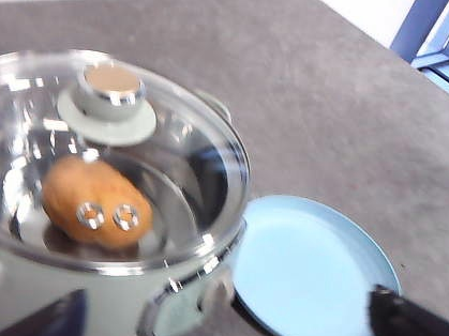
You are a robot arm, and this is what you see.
How far must I push the gripper forward so the fingertips line up with the potato? Tell me briefly.
Around 0.257 meters forward.
Say the depth of the blue plate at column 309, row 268. Tell me briefly.
The blue plate sits about 0.534 meters away.
Along the line the hand is pointing, how far ahead of the fingertips does the lid at column 25, row 110 lie? Tell me briefly.
0.304 meters from the fingertips.
Do you need to move left to be aligned with the blue plate?
no
Is the potato located on the left relative to the gripper in this image?
yes
